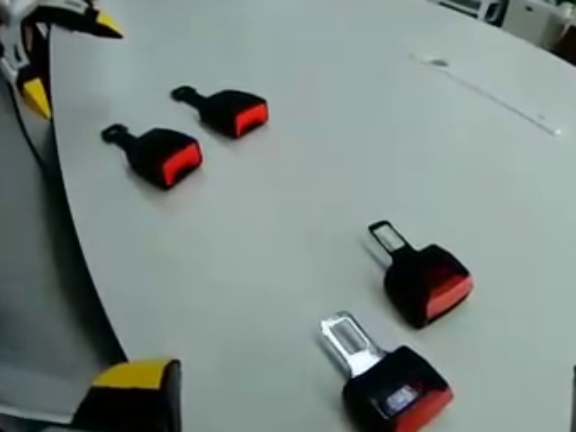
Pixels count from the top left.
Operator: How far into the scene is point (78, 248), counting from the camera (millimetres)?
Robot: 283 mm
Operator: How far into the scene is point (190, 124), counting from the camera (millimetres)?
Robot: 393 mm
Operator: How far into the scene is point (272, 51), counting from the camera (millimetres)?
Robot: 557 mm
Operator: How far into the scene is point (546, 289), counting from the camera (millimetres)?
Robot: 234 mm
